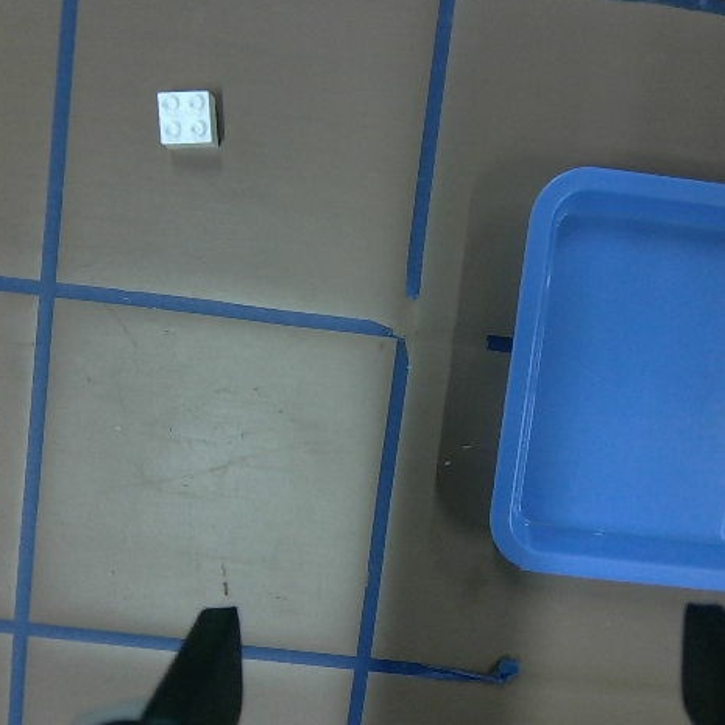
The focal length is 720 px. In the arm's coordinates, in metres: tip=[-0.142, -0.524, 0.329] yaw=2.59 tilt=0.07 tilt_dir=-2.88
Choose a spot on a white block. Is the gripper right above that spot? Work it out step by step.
White block: at (189, 120)
Where the gripper would land: (408, 406)
Error right in the picture ≈ -0.137 m
Error up in the picture ≈ 0.190 m
Picture right, in the arm's axes = (cos(yaw), sin(yaw)) = (cos(2.59), sin(2.59)) = (-0.852, 0.524)
Picture up, in the arm's axes = (-sin(yaw), cos(yaw)) = (-0.524, -0.852)
Move = error right × picture right + error up × picture up = -0.137 × (-0.852, 0.524) + 0.190 × (-0.524, -0.852) = (0.017, -0.234) m
New position = tip + move = (-0.142, -0.524) + (0.017, -0.234) = (-0.125, -0.758) m
Length of the move = √(0.017² + (-0.234)²) = 0.235 m
Lined up (within 0.02 m)? 0.235 ≥ 0.02, so no
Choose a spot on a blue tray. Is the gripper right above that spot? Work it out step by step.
Blue tray: at (705, 420)
Where the gripper would land: (408, 406)
Error right in the picture ≈ 0.206 m
Error up in the picture ≈ -0.015 m
Picture right, in the arm's axes = (cos(yaw), sin(yaw)) = (cos(2.59), sin(2.59)) = (-0.852, 0.524)
Picture up, in the arm's axes = (-sin(yaw), cos(yaw)) = (-0.524, -0.852)
Move = error right × picture right + error up × picture up = 0.206 × (-0.852, 0.524) + (-0.015) × (-0.524, -0.852) = (-0.168, 0.121) m
New position = tip + move = (-0.142, -0.524) + (-0.168, 0.121) = (-0.310, -0.403) m
Length of the move = √((-0.168)² + 0.121²) = 0.207 m
Lined up (within 0.02 m)? 0.207 ≥ 0.02, so no
